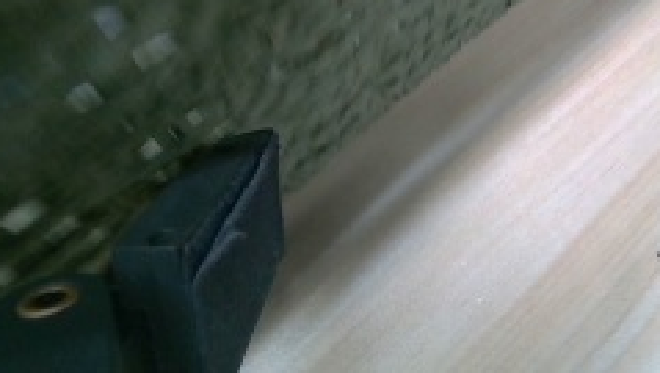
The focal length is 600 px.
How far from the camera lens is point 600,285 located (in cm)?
15.2

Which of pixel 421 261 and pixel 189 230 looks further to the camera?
pixel 421 261

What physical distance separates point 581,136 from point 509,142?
2.1cm

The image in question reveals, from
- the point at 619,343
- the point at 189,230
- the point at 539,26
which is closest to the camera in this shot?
the point at 189,230

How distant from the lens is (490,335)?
151mm

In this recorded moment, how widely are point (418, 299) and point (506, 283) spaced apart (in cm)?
2.3

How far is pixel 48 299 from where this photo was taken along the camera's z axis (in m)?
0.072

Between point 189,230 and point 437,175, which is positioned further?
point 437,175

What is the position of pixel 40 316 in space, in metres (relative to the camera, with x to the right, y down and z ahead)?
(-0.029, 0.013, 0.068)

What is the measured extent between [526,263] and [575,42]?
0.225ft

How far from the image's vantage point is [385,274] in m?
0.155

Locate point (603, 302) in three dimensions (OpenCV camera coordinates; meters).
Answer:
(0.071, 0.031, 0.151)

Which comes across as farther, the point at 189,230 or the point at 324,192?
the point at 324,192

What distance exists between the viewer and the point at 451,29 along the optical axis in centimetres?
15.4

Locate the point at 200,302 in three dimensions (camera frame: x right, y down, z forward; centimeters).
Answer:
(-1.4, 1.3, 7.1)

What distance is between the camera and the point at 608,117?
16.3 centimetres

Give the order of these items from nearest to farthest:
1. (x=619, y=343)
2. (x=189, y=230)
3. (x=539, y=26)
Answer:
(x=189, y=230) < (x=619, y=343) < (x=539, y=26)

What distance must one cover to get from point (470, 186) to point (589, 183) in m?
0.034

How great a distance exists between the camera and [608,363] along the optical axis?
0.485 ft

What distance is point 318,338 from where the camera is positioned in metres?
0.152

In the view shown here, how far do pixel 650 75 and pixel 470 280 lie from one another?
83 mm

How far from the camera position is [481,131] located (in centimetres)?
16.3
